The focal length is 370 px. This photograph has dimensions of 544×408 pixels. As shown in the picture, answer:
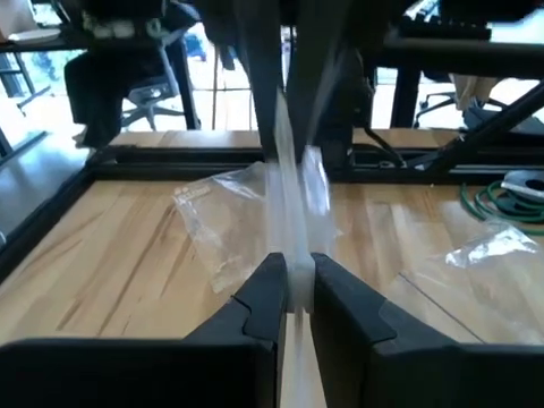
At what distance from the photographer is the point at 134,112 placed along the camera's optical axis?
2673 mm

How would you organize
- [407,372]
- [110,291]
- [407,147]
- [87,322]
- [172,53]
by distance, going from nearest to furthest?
[407,372], [87,322], [110,291], [407,147], [172,53]

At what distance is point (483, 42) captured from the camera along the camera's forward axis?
0.616 m

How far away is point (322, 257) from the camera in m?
0.100

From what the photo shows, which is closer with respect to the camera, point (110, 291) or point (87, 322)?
point (87, 322)

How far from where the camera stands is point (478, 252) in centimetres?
39.1

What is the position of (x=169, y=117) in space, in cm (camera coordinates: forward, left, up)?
(277.9, 78.1, 66.0)

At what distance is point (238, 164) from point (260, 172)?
0.202 ft

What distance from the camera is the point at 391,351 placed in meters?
0.054

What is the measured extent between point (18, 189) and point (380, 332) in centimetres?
286.4

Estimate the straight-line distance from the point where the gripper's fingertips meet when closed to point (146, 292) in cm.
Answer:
30.6

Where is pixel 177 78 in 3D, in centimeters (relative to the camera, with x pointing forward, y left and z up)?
(256.0, 66.4, 87.8)

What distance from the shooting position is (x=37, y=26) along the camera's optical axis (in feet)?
6.561

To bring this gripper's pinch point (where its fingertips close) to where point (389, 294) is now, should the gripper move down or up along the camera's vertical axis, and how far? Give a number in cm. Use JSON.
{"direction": "down", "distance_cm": 6.8}

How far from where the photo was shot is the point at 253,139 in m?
0.670

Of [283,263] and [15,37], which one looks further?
[15,37]

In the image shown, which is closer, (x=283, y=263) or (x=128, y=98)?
(x=283, y=263)

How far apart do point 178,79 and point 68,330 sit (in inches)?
97.29

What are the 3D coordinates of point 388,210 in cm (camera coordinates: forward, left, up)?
(46.8, -14.7, -0.8)

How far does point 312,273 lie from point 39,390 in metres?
0.067

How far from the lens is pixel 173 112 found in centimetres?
271.7

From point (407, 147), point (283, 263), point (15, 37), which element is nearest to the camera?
point (283, 263)

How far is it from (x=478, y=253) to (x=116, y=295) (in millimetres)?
382

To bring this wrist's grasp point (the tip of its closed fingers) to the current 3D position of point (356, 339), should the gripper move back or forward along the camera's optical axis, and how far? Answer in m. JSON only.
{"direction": "back", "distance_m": 0.046}

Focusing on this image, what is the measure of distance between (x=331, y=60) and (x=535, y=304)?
34.1 cm

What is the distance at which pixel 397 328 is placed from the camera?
62 mm

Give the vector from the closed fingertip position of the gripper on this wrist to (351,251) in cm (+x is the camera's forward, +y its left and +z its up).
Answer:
(30.1, -8.1, -3.2)
